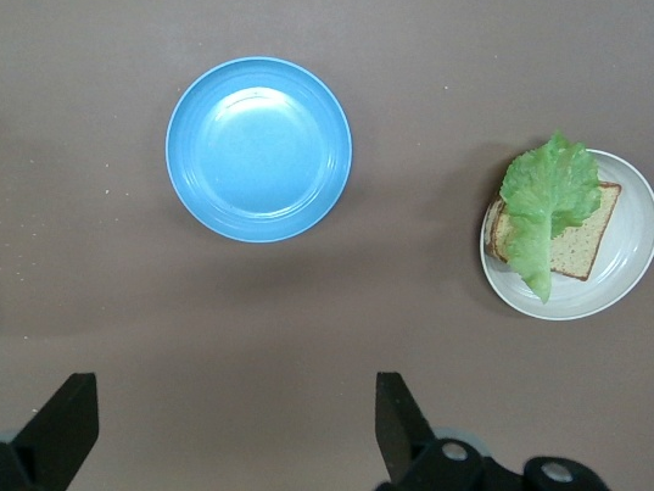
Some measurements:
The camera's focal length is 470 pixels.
> In screen terms, is the sandwich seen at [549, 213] up or down from the blue plate seen at [257, 132]?
down
> Taking the blue plate seen at [257, 132] as the fixed target, in which direction, right or left, must the sandwich travel within the frame?
left
> With respect to the bread, does the blue plate seen at [257, 132] appear down or up in the frame?
up
> At a 40 centimetres opening, is the blue plate seen at [257, 132] too wide for the gripper fingers? Yes or no?
no
